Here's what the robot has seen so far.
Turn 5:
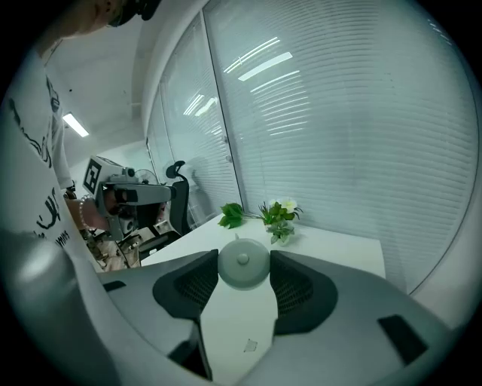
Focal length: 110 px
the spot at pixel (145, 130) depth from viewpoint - 103.4 inches
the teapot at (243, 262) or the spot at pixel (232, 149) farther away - the spot at pixel (232, 149)
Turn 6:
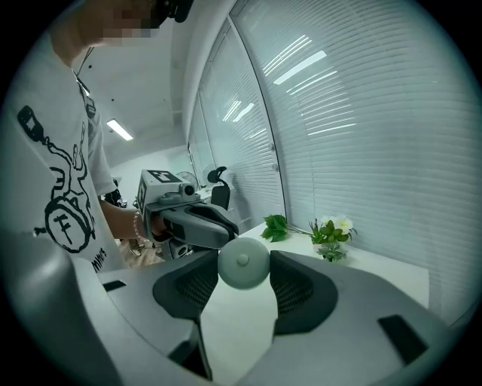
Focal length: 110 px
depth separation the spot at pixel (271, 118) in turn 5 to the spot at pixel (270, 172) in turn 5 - 4.4 inches
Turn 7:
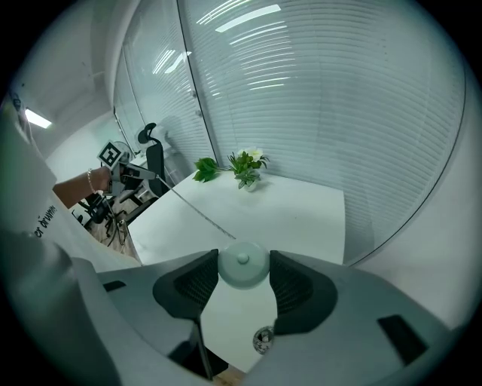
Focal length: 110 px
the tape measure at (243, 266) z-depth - 3.7 inches
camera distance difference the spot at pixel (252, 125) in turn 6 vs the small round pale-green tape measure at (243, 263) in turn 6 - 22.4 inches
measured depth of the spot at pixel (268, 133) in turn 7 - 17.5 inches
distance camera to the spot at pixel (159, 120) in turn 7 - 33.5 inches
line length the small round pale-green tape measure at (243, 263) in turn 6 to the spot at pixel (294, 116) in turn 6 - 22.3 inches
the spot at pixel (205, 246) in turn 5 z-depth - 18.7 inches
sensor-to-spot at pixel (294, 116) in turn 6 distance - 16.3 inches
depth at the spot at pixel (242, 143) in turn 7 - 21.9 inches
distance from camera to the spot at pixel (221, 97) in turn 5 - 20.6 inches
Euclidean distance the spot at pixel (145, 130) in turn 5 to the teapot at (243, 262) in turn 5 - 174.3 inches
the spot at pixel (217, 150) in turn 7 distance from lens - 26.6 inches
